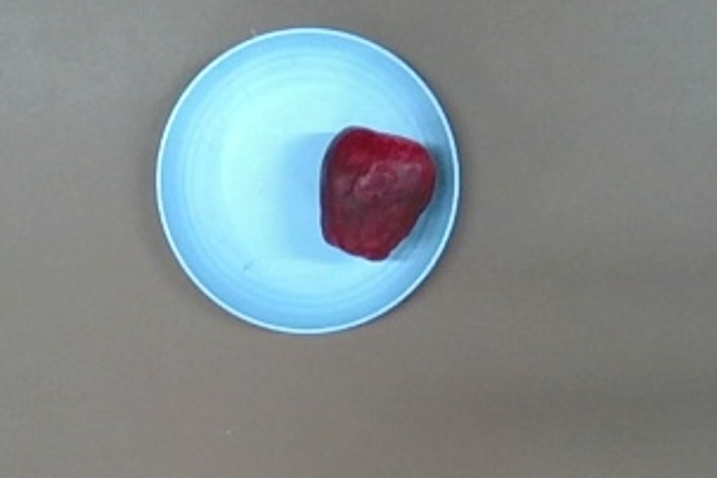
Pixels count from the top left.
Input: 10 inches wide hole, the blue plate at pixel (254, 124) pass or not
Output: yes
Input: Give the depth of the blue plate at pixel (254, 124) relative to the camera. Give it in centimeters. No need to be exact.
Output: 62 centimeters
